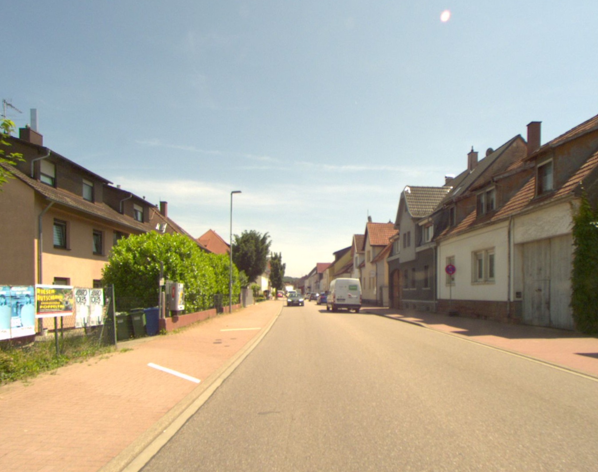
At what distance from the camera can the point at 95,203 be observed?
2383 cm

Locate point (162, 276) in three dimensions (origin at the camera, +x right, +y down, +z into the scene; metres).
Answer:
(-4.85, 1.48, 14.51)

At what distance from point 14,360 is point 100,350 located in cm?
305

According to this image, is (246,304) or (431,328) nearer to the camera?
(431,328)

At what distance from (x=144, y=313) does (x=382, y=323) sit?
1106 centimetres

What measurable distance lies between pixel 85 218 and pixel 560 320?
21.9 meters

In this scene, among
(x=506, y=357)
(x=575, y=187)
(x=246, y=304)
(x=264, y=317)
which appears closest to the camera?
(x=506, y=357)

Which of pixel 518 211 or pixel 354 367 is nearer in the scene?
pixel 354 367

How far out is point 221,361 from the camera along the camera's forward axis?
9.46 meters

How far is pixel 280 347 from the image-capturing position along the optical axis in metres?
11.7

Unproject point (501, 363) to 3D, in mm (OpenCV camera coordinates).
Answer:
(4586, 2888, 8631)

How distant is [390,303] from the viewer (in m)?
36.0

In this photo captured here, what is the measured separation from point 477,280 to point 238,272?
56.0 feet

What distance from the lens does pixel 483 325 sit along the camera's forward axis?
1716 cm

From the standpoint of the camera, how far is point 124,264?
54.0ft

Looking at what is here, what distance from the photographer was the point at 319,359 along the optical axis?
960 cm

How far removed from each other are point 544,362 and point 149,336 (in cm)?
1258

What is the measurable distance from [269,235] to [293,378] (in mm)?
31495

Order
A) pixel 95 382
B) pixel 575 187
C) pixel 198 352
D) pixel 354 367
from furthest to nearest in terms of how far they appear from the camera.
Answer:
1. pixel 575 187
2. pixel 198 352
3. pixel 354 367
4. pixel 95 382

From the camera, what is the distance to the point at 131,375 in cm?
779

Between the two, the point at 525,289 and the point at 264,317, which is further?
the point at 264,317

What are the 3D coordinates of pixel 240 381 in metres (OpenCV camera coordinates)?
(-1.10, 2.77, 7.36)

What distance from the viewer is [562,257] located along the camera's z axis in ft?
46.3
